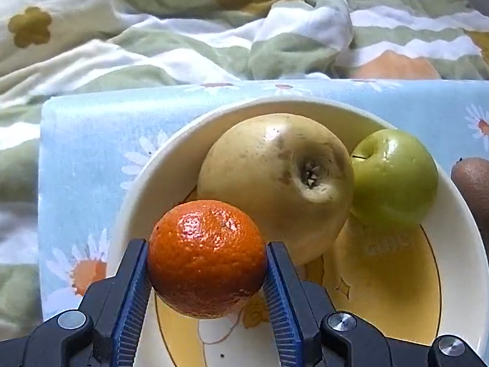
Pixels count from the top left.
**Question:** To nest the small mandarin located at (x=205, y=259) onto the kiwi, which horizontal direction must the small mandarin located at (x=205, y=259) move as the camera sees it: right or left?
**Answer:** right

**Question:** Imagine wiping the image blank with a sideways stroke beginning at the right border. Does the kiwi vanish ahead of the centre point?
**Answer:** yes

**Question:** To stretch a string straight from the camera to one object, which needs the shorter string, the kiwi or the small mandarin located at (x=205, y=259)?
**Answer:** the small mandarin

